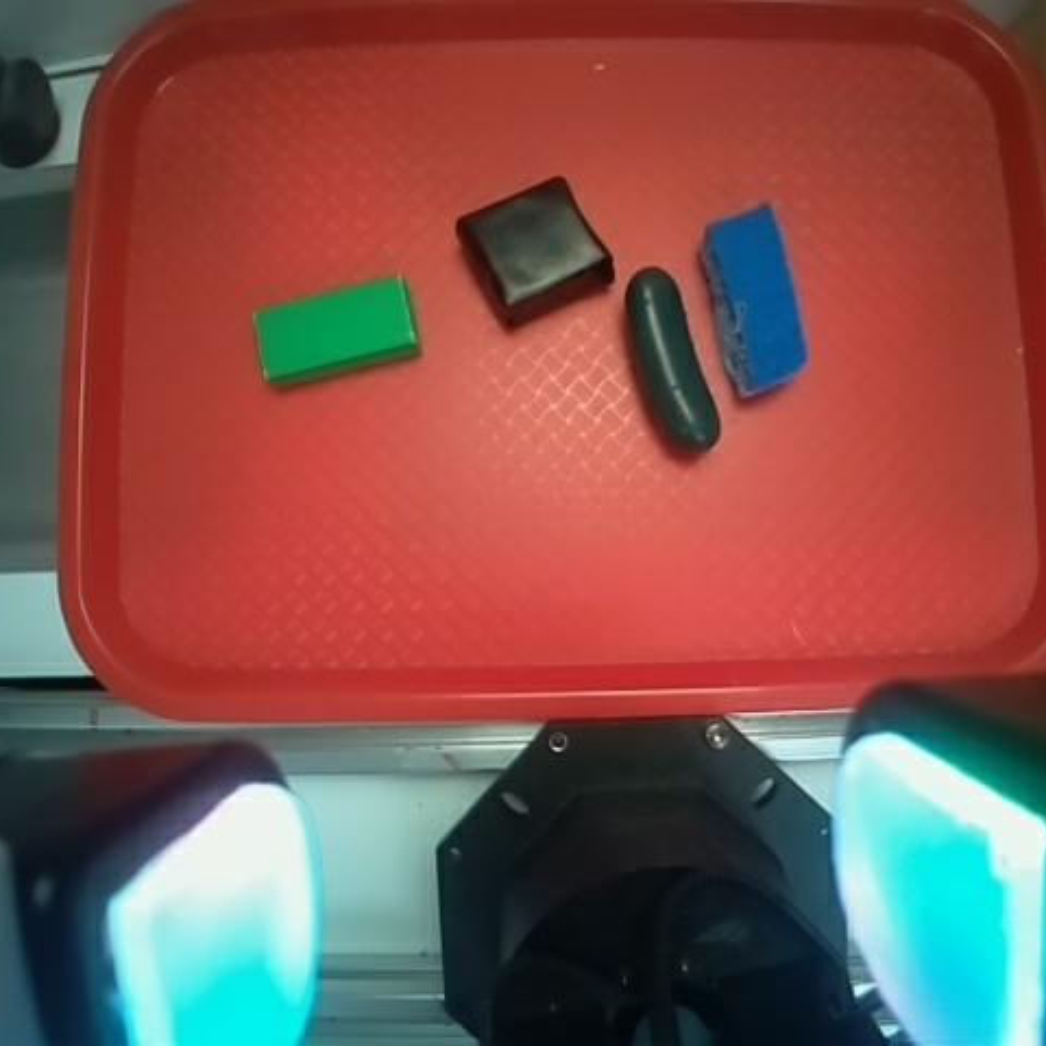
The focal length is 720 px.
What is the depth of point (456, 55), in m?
0.30
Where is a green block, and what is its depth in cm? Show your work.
Pixel: (338, 327)
Endpoints: (261, 349), (413, 313)
Apparent size = sqrt((413 - 261)**2 + (349 - 313)**2) = 156 px
Actual size ~ 6.2 cm
Depth = focal length * actual size / apparent size = 720 * 6.2 / 156 = 28.6 cm
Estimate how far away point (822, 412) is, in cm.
29.1
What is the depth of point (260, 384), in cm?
28.6
